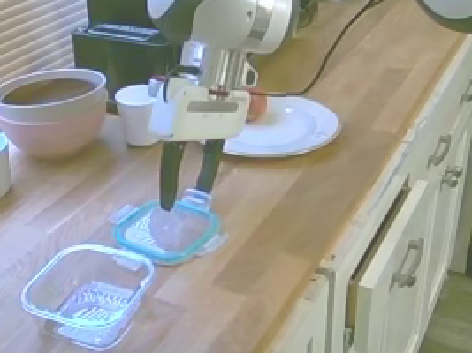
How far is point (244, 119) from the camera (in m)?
1.019
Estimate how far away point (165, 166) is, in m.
0.924
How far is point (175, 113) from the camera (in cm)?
87.0
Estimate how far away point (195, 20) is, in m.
0.781
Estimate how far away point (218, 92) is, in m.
0.924
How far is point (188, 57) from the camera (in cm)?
91.5
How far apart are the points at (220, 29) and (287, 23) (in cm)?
8.3
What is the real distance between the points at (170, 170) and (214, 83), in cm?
12.8
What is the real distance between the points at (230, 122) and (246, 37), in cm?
19.8
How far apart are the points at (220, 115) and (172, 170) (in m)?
0.108
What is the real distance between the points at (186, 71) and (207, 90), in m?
0.046
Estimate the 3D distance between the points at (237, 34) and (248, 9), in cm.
3.1
